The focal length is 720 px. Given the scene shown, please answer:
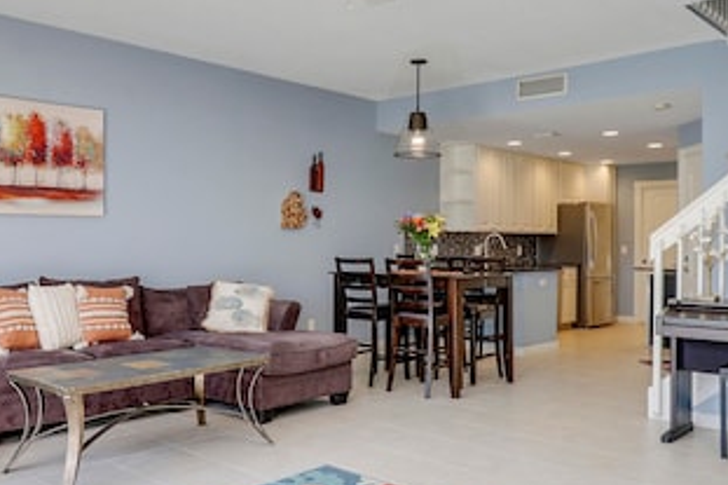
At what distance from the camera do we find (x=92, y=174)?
5.21 m

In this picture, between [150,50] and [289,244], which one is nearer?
[150,50]

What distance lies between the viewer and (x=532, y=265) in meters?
8.47

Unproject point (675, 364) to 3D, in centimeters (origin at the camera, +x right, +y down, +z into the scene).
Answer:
(180, 71, 417)

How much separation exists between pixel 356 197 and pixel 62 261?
10.2ft

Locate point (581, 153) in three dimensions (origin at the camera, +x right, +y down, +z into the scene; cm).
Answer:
(270, -109, 902)

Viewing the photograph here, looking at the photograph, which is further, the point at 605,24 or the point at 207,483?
the point at 605,24

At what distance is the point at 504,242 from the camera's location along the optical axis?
896cm

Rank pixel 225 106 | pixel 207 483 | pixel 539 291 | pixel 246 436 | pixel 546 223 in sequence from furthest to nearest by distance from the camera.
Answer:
pixel 546 223
pixel 539 291
pixel 225 106
pixel 246 436
pixel 207 483

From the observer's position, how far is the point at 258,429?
394 cm

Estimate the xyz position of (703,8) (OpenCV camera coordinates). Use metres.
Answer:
(2.11, -1.45, 4.55)

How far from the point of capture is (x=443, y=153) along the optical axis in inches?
321

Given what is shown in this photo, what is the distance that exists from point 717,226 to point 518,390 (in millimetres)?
1834

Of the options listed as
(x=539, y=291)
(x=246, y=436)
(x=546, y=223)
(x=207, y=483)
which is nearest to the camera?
(x=207, y=483)

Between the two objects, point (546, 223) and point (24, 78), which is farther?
point (546, 223)

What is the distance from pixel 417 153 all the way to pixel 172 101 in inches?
78.7

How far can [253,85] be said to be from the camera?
20.8 ft

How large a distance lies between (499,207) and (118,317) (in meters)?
5.05

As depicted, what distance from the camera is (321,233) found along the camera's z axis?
22.8 ft

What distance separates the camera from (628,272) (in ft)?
34.3

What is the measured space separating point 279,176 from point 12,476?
12.3ft

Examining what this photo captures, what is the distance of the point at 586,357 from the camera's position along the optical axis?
23.5 feet

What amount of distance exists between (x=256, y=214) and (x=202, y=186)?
0.60m
